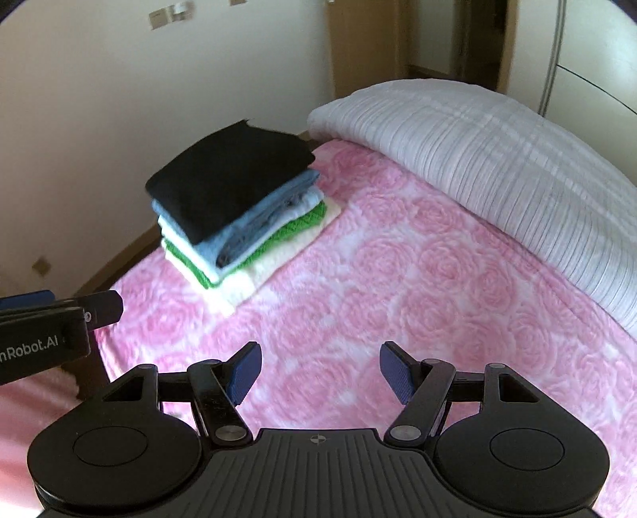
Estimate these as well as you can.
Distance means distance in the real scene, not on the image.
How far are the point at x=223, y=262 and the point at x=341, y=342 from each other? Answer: 23.2 centimeters
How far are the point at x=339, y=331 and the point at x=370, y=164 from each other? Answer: 47.7 centimeters
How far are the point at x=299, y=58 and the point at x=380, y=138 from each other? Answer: 97.4 centimeters
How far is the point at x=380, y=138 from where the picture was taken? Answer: 70.7 centimeters
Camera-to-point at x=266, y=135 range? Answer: 50.4 centimeters
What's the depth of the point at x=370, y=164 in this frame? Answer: 74.7 centimeters
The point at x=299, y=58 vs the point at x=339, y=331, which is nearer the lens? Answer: the point at x=339, y=331
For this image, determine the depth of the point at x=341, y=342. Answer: 49.3 centimeters
